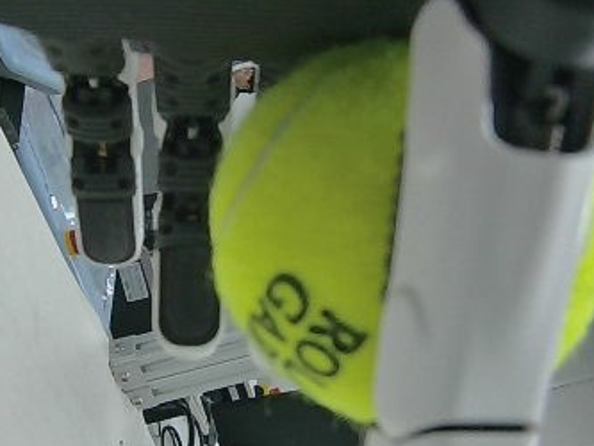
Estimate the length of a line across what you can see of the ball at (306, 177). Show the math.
Real size ≈ 4.0 cm
Edges: (284, 375), (320, 56)
Apparent size = √((320 - 284)² + (375 - 56)²) = 321 px
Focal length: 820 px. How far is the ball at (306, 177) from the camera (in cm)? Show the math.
Distance = focal length × real size / apparent size = 820 × 4.0 / 321 = 10.2 cm
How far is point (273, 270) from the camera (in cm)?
10.0
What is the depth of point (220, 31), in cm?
9.3
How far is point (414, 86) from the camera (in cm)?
8.0
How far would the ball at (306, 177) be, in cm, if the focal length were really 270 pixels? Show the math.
Distance = focal length × real size / apparent size = 270 × 4.0 / 321 = 3.4 cm
